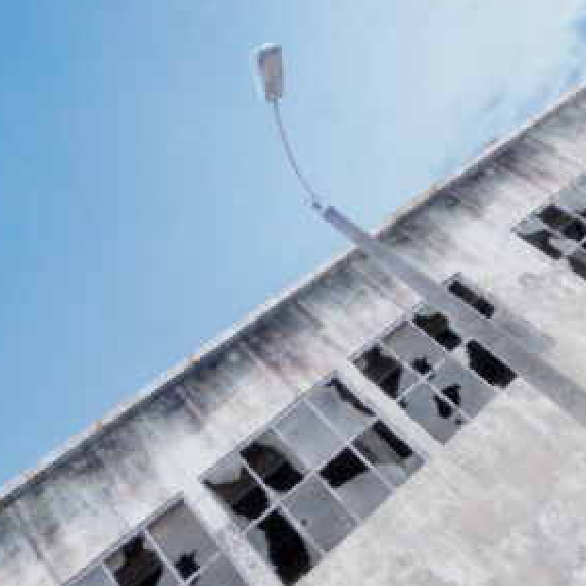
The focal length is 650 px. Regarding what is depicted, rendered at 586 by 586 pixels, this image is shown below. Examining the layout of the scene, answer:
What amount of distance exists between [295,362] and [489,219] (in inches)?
259

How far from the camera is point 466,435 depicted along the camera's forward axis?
44.3ft

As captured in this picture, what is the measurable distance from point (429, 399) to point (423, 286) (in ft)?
74.6

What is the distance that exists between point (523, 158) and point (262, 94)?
10.8m

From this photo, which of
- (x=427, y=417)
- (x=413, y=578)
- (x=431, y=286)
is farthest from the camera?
(x=427, y=417)

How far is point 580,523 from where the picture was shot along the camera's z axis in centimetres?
1255

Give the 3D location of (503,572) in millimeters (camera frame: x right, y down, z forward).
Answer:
(3540, 4789, 11976)

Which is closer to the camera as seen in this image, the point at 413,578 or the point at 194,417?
the point at 413,578

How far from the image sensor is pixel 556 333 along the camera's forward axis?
49.3 ft

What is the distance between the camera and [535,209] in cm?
1737

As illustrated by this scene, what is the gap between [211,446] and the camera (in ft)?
43.1

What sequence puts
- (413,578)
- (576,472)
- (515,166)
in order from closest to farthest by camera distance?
(413,578)
(576,472)
(515,166)

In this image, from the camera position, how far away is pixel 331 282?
51.6 ft

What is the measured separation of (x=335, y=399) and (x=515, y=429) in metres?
4.83

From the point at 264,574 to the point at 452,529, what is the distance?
3478 mm

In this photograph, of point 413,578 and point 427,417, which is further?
point 427,417

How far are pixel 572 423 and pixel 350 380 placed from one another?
441 cm

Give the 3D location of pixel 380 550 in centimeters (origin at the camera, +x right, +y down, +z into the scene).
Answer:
(148, 454, 1210)

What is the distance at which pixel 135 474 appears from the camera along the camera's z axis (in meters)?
12.7

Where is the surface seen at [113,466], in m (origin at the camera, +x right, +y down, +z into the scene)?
(-3.60, 3.40, 12.80)

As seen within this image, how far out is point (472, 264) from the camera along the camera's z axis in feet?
53.1

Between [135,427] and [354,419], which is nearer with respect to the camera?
[135,427]

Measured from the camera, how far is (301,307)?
15.3m
